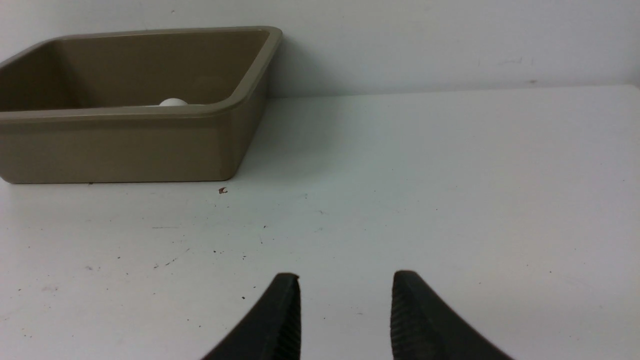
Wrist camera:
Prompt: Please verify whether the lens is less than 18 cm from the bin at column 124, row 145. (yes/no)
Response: no

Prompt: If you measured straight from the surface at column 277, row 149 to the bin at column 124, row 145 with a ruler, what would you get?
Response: 15.0 cm

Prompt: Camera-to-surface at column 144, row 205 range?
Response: 42.4 cm

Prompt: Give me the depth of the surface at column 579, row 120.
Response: 49.3 cm

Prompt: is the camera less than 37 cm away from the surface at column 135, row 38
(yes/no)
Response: no

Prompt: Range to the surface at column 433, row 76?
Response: 57.2 cm

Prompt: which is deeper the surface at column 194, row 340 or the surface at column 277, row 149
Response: the surface at column 277, row 149

